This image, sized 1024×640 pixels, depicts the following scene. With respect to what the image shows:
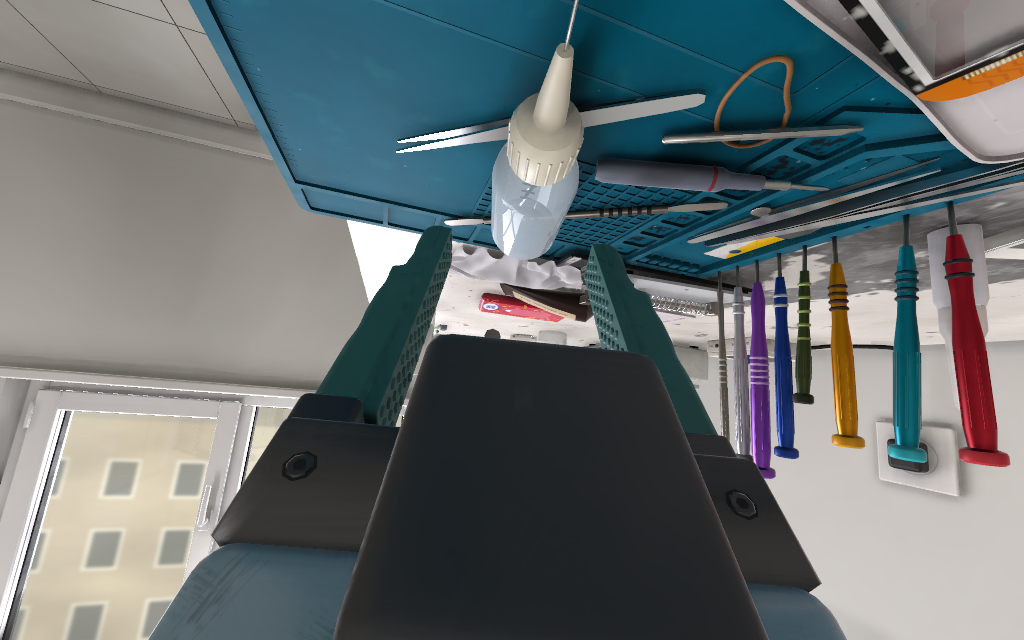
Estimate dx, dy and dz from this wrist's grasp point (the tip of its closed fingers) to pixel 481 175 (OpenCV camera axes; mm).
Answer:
(-19, -44, 28)

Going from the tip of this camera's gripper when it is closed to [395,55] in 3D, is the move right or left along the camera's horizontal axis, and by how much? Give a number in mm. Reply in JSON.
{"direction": "left", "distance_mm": 42}

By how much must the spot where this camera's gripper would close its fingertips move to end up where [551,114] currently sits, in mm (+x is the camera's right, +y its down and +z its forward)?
(8, -31, -54)

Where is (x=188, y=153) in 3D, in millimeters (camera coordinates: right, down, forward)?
(-1179, -607, 1393)

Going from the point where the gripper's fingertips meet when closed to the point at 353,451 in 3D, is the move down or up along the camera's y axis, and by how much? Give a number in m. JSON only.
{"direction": "down", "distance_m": 0.050}

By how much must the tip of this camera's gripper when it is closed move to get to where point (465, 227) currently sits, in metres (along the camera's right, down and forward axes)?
(-0.036, -0.034, 0.097)

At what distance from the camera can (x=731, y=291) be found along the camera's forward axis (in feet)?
1.009

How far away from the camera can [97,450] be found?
2.547 m

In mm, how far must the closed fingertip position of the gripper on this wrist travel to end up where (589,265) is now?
30

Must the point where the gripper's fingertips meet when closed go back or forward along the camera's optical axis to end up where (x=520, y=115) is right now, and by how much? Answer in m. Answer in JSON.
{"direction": "back", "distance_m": 0.044}

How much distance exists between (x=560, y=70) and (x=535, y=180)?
0.128ft

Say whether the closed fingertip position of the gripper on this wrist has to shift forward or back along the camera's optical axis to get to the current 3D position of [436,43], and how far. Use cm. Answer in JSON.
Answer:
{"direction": "back", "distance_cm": 4.7}

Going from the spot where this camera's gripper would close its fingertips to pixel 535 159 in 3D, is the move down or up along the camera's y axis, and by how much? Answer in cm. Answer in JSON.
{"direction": "up", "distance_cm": 2.3}

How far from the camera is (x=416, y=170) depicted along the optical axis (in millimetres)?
195

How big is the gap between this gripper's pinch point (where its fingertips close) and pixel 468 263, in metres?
0.171

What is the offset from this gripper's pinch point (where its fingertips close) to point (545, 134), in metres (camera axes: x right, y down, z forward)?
(0.007, -0.029, -0.046)

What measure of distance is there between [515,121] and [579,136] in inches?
0.83

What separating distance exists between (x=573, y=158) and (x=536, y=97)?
0.073 ft

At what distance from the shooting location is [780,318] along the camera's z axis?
9.26 inches

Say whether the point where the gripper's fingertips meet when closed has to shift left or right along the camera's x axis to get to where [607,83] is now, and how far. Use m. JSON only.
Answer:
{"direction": "right", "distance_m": 0.028}
